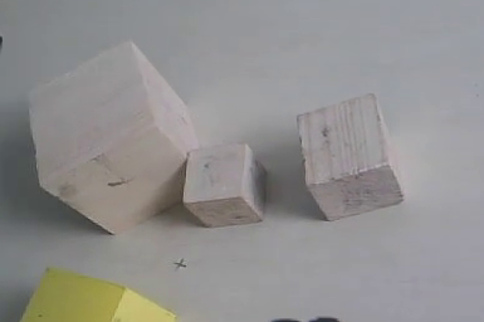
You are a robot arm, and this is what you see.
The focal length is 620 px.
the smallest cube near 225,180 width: 51 millimetres
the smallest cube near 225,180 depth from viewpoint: 380 millimetres
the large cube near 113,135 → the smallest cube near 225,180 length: 72 millimetres
